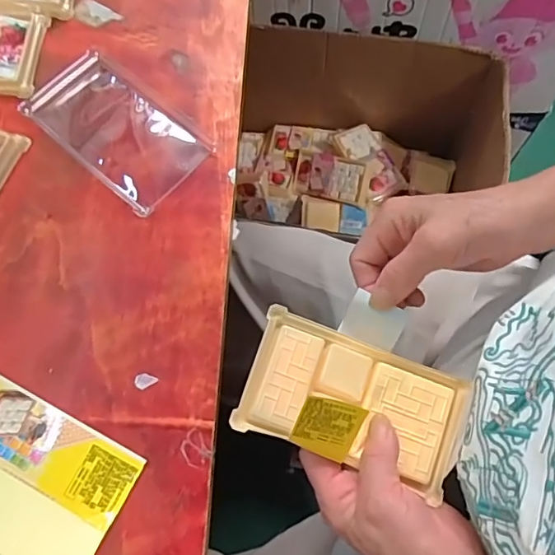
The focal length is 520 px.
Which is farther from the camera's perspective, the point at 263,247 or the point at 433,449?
the point at 263,247

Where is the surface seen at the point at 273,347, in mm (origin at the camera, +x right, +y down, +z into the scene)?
(-2, 45, 329)

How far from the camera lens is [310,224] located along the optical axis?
0.865 metres

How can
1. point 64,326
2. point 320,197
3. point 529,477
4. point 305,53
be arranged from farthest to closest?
1. point 320,197
2. point 305,53
3. point 64,326
4. point 529,477

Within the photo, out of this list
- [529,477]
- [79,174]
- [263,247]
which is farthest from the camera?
[263,247]

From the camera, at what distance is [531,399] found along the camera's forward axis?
0.867 ft

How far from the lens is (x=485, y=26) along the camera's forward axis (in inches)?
27.74

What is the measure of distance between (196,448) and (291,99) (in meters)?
0.683

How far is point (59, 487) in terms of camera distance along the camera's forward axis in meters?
0.314

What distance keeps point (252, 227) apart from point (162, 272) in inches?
9.74

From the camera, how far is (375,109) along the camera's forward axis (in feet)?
2.792

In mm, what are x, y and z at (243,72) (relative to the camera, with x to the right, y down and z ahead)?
(-27, -162, 409)

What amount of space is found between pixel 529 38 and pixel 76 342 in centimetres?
71.9

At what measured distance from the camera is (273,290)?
53.8 centimetres

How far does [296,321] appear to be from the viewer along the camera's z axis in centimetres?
34.2

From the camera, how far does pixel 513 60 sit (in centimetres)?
76.1

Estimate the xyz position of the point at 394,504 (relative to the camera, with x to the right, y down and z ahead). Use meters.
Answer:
(0.063, 0.123, 0.282)

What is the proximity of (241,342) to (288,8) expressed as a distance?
0.502 metres

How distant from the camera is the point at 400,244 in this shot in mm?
332

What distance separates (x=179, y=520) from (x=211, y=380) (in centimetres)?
8.4

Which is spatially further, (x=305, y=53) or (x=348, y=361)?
(x=305, y=53)

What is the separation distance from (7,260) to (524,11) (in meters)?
0.691

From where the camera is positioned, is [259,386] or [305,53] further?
[305,53]
